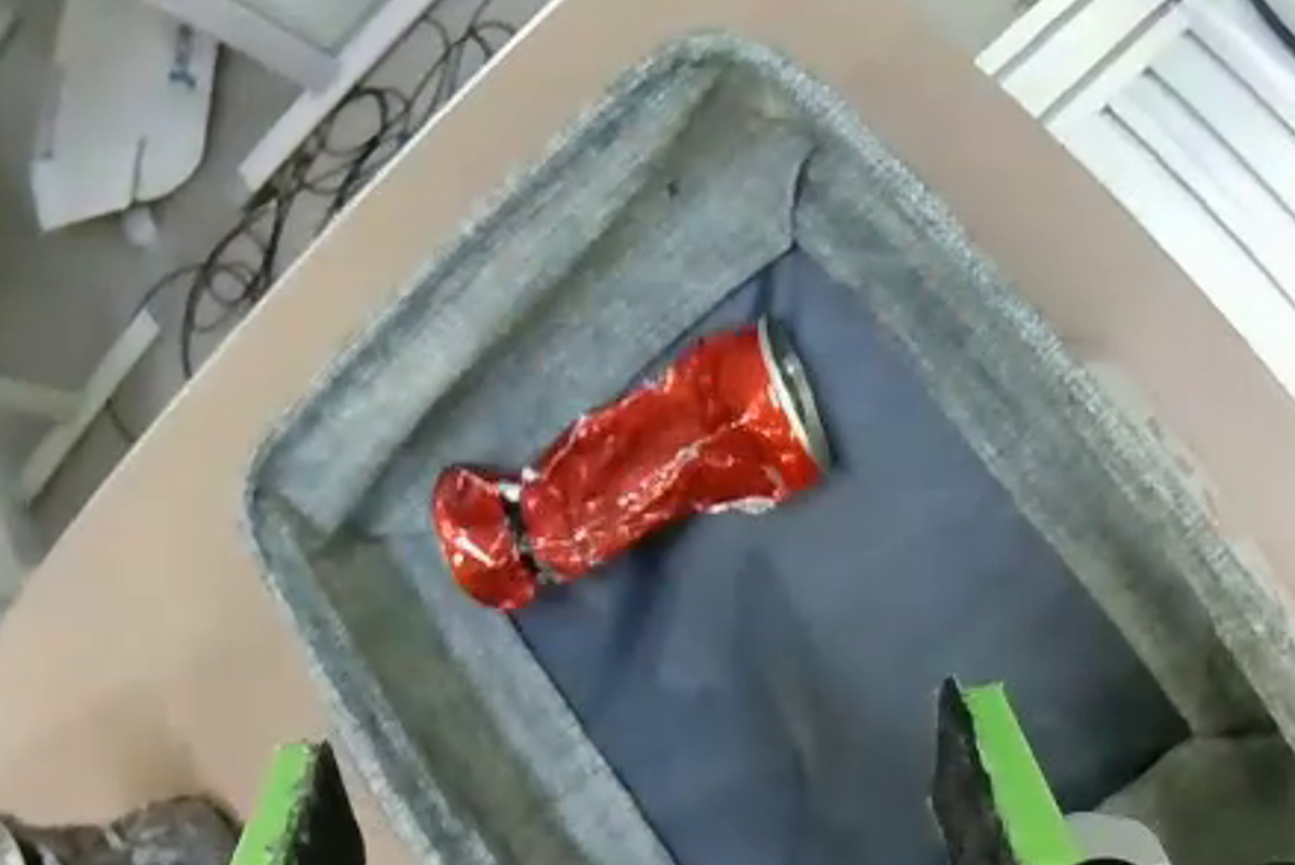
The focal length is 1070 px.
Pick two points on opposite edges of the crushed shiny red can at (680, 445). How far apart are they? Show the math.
True size ≈ 12.6 cm
Edge pixels: (442, 540), (812, 393)
Size in the image = sqrt((812 - 442)^2 + (540 - 393)^2) = 398 px
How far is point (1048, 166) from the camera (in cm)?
31.8
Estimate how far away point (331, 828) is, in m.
0.14
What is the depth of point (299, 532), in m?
0.34
